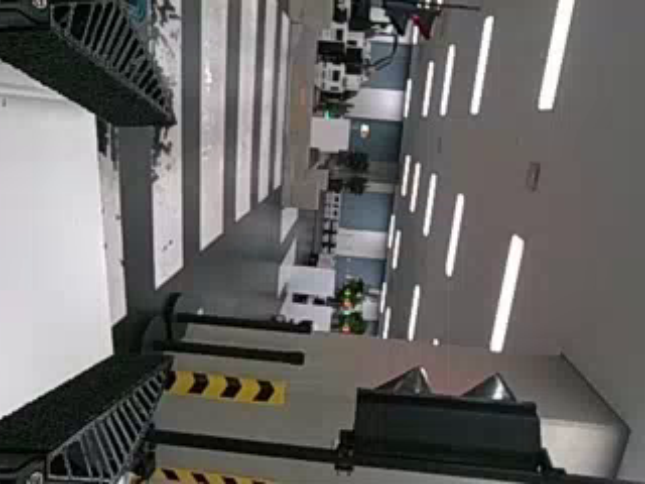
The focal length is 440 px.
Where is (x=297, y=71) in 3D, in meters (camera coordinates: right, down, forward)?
(-0.380, -2.601, 6.652)

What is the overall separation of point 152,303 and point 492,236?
3.724 meters

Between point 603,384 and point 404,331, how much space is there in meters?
7.538

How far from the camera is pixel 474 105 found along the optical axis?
19.927 feet

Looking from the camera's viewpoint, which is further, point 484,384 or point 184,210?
point 184,210

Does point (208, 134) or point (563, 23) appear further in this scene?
point (563, 23)

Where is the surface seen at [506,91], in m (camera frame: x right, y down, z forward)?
(2.066, -1.684, 4.824)

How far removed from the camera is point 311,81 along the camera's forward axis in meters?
7.293

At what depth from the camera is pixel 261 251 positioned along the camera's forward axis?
5473 millimetres

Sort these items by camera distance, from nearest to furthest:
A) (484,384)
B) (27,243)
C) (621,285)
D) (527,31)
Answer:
(27,243) → (484,384) → (621,285) → (527,31)

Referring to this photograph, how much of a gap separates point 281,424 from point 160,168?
159.4 centimetres

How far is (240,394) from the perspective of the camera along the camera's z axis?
2.457 metres

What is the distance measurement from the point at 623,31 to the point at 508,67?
7.303 ft

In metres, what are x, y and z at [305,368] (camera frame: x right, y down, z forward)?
(-0.105, 0.786, 2.727)

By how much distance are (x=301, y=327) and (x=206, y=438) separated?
1.203 meters

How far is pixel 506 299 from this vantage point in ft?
13.765

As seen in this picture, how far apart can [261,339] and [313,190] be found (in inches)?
158.04

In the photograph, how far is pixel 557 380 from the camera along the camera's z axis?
2756mm

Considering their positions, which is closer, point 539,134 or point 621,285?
point 621,285

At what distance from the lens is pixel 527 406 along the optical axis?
1692 millimetres

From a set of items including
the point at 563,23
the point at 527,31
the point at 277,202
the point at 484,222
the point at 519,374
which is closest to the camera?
the point at 519,374

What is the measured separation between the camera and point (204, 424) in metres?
2.532

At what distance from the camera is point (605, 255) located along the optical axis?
8.840ft
